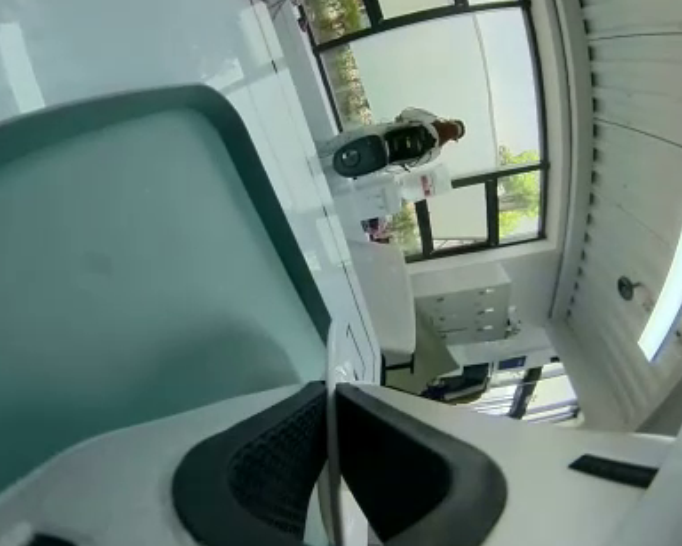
### Find the distance between pixel (498,121) and the camera. [feet]
It's roughly 7.7ft from the lens.

### Distance of pixel (503,64) from the lens (feet)?
Roughly 6.6ft.

### Camera-to-pixel (546,248) range (feet)?
I'd say 9.2ft.

### Let me know the depth of pixel (116,152). [feet]
I'd estimate 0.3ft.

### Please report the distance between the lens and pixel (375,73). [feet]
7.4ft or so.

### Is pixel (261,112) or pixel (238,338) the nearer one?
Pixel (238,338) is closest.

### Distance, pixel (498,121) to pixel (238,338) (feet)?
That's roughly 10.6ft.

